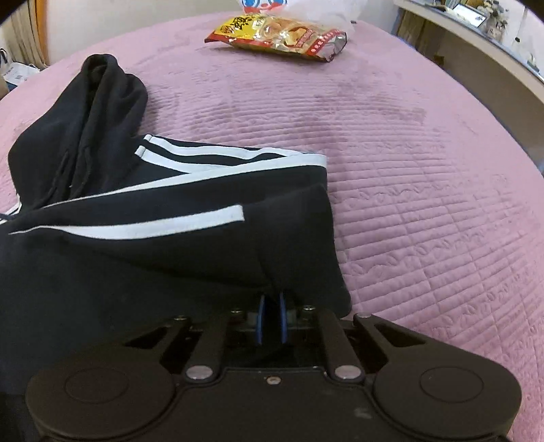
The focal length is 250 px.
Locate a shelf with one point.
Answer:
(476, 41)

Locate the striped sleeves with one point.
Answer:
(204,160)

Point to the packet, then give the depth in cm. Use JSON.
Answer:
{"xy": [279, 37], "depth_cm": 42.4}

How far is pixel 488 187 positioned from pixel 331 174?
10.74 inches

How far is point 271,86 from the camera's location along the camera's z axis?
37.1 cm

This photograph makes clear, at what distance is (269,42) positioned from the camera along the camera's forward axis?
0.42m

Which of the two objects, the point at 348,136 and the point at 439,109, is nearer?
the point at 348,136

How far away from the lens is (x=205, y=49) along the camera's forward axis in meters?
0.48

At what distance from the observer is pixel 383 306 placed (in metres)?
0.20

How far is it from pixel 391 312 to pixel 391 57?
70.5 cm

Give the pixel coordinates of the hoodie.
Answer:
[170,245]

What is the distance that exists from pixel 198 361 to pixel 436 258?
0.25m

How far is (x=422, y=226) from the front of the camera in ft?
0.80

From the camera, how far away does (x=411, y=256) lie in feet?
0.74

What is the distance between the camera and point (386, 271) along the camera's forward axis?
21.8cm

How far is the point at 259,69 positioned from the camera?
0.41m

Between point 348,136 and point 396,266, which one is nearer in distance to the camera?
point 396,266

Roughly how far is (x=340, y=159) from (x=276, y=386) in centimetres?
27.7

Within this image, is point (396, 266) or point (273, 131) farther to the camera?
point (273, 131)

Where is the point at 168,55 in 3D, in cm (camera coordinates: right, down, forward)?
(-27.2, -46.3, 47.3)

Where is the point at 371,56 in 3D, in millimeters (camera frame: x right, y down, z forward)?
(251, -483, 509)
